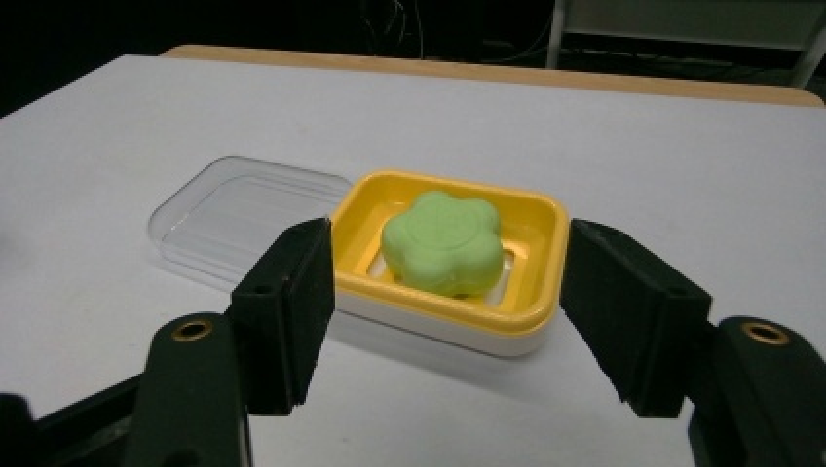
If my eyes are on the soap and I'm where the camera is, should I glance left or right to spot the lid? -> Left.
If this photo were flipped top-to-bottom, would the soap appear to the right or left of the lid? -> Right.
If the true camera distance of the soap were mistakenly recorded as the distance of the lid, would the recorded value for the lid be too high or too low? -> Too low.
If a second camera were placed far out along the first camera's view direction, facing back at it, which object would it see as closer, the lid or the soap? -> The lid.
